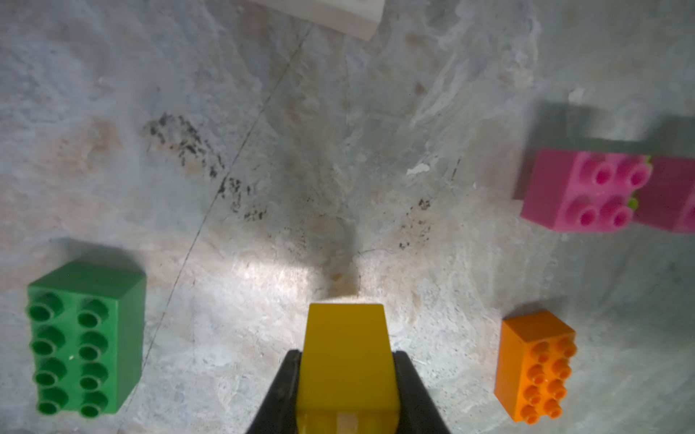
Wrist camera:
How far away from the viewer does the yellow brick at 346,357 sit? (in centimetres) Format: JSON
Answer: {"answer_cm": 9.0}
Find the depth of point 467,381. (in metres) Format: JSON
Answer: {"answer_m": 0.175}
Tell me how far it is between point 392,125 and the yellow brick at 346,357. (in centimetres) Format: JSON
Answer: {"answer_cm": 9.5}
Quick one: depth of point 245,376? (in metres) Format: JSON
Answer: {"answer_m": 0.149}
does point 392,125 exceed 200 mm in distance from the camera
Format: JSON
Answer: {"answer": false}
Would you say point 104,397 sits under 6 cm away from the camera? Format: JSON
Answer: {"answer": false}
